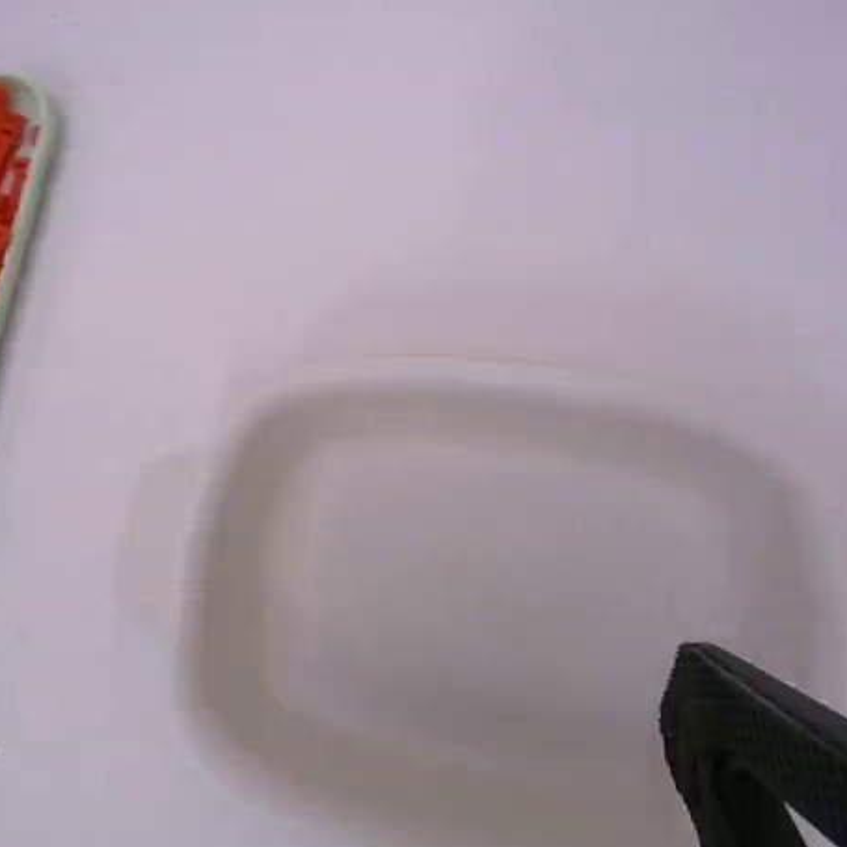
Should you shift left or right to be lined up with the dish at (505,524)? Right!
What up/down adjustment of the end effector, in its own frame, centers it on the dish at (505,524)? Down 2.8 inches
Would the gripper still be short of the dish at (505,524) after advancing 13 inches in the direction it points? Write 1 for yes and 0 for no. 0
